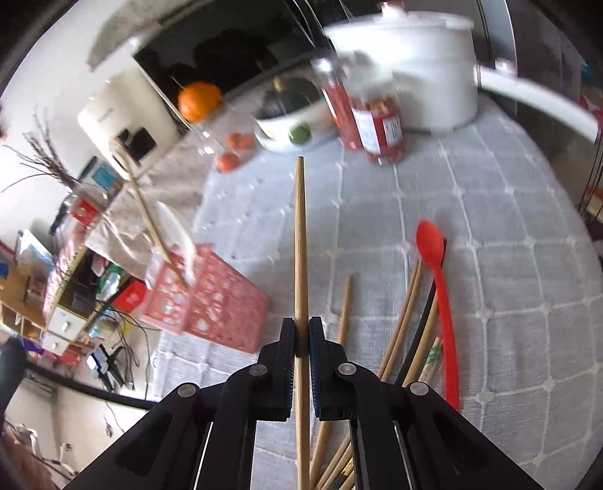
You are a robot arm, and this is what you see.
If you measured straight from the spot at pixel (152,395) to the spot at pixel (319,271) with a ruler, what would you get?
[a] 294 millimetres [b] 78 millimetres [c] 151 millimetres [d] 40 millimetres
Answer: [a]
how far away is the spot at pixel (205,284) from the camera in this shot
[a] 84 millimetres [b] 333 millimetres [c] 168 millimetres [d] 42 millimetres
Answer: [c]
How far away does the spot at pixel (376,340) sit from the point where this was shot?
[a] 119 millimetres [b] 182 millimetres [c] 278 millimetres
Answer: [b]
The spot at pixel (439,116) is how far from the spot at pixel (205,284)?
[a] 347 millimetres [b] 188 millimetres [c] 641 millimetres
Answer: [a]
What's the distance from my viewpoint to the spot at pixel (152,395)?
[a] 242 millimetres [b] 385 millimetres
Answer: [a]
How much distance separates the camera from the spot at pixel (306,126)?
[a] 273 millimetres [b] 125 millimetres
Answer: [a]
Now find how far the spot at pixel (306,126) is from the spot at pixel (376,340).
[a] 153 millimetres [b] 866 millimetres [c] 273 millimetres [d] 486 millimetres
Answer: [c]
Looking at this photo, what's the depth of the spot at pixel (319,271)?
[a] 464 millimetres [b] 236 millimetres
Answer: [b]
